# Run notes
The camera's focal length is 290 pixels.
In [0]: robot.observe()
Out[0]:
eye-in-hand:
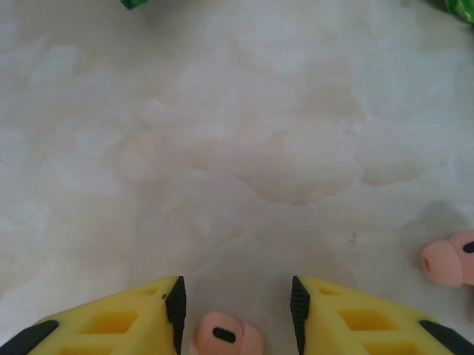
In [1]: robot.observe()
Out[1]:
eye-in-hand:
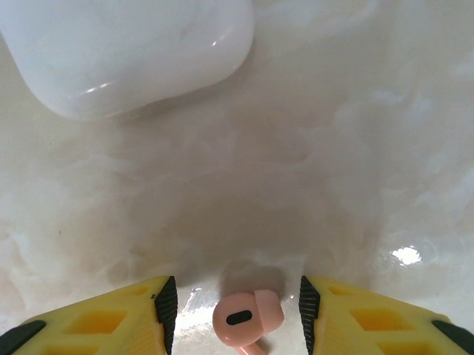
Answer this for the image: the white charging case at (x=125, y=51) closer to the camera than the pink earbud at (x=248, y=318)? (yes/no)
Yes

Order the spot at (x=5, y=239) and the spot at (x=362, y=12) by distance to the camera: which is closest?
The spot at (x=362, y=12)

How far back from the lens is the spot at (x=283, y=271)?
~95 millimetres

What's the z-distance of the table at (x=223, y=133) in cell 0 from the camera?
~103 millimetres

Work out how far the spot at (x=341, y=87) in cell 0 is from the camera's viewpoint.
~100 millimetres

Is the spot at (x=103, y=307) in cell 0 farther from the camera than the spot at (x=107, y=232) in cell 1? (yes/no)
No

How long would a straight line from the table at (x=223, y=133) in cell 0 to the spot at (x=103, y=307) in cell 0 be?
~64 millimetres

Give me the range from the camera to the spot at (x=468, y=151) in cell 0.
~94 millimetres

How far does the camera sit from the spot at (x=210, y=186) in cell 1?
~91 millimetres

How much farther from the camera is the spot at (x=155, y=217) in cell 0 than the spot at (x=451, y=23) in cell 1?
26 millimetres

